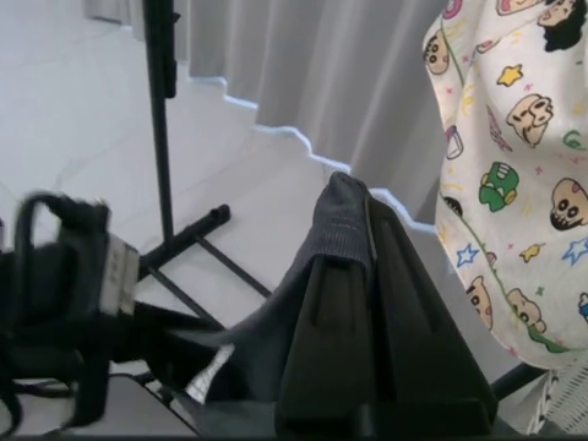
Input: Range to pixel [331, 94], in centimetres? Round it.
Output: 123 centimetres.
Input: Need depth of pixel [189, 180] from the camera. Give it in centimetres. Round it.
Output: 120 centimetres.
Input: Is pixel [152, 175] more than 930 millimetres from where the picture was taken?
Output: Yes.
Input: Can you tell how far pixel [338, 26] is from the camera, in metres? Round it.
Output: 1.12 metres.
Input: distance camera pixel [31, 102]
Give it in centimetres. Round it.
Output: 131 centimetres.
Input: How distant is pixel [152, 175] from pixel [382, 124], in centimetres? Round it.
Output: 69 centimetres.
